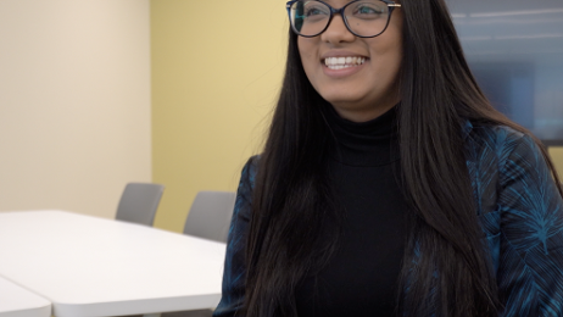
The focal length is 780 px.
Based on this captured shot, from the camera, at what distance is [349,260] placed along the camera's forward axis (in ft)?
3.75

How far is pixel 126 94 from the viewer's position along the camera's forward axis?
6.11m

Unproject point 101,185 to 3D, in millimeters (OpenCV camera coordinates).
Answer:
(-1310, 202, 5772)

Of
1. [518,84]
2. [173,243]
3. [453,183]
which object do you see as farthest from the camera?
[518,84]

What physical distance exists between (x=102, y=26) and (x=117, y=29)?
0.19m

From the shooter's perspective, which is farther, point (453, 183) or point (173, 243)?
point (173, 243)

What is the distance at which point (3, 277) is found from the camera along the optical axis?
5.90 feet

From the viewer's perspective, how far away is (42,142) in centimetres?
521

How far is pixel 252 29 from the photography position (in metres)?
6.08

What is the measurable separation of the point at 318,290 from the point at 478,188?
28 cm

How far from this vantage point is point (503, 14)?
5.16m

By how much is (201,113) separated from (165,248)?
4.01 meters

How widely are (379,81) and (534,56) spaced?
427 cm

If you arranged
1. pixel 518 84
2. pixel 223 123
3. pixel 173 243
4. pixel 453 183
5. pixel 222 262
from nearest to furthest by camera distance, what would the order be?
pixel 453 183, pixel 222 262, pixel 173 243, pixel 518 84, pixel 223 123

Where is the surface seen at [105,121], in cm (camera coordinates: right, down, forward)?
(-130, -27, 584)

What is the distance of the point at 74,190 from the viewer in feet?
18.0

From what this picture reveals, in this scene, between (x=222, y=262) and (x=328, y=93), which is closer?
(x=328, y=93)

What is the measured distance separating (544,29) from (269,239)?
432 centimetres

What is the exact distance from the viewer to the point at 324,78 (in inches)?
46.1

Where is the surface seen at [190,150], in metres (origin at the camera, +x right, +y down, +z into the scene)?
(-0.72, -0.06, 6.30)

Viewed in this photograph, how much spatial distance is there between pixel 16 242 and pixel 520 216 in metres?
1.80

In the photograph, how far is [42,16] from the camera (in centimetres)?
522

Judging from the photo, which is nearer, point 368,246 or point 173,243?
point 368,246
